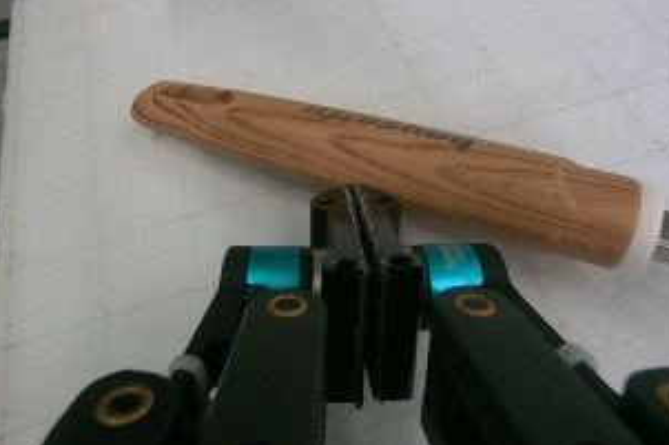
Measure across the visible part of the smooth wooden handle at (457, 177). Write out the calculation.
Actual size ~ 12.3 cm
Edge pixels: (147, 89), (656, 234)
Size in pixels = sqrt((656 - 147)**2 + (234 - 89)**2) = 529 px
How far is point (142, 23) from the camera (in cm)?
16.5
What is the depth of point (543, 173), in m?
0.09
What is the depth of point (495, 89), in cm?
13.4
